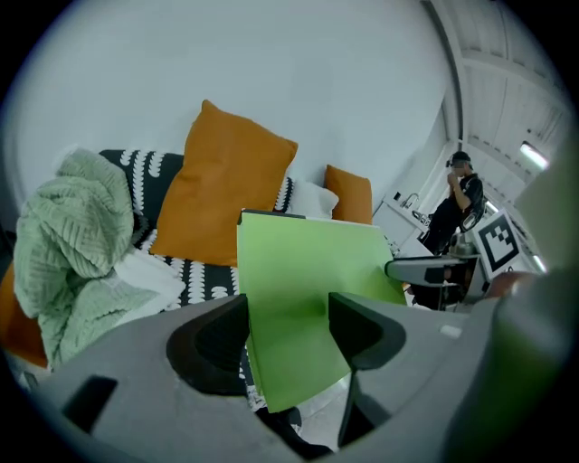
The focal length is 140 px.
Q: Measure the straight-line distance from the point at column 404, row 280 to the point at column 254, row 273. Use centimeters. Digits only.
A: 18.2
Q: Need depth of the point at column 334, row 196 from the camera. Use centimeters. Digits only.
A: 65.6
Q: Find the depth of the point at column 218, row 284. Use centimeters. Digits only.
A: 37.7
Q: Find the distance between the point at column 398, row 276 and the camera. Use centimeters. Digits only.
A: 13.8
Q: The point at column 340, row 128 closer than the point at column 254, row 273?
A: No.
Q: Camera distance of the point at column 317, row 155 (centimeters)? Digits only.
A: 65.4
